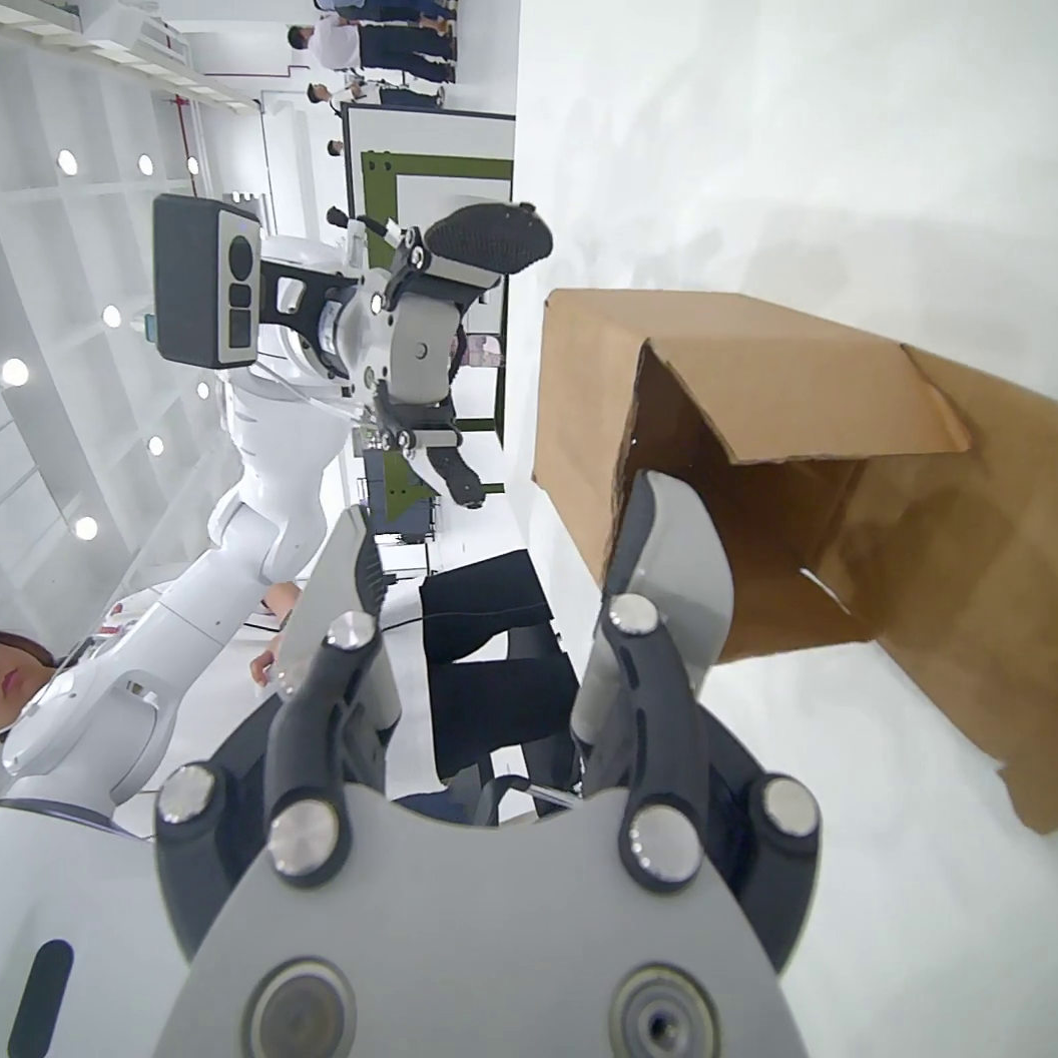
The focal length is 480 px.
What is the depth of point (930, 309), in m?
0.12
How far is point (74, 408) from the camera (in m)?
4.27
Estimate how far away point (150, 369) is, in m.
5.25
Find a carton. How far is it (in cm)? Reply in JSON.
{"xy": [891, 494], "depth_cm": 13.2}
